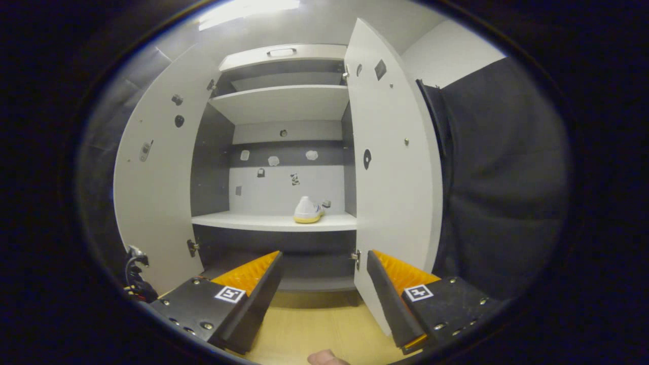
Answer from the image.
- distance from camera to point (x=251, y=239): 587 mm
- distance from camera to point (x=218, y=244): 464 mm
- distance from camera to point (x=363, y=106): 300 mm
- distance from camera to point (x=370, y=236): 278 mm
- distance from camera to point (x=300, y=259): 509 mm
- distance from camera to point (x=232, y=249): 544 mm
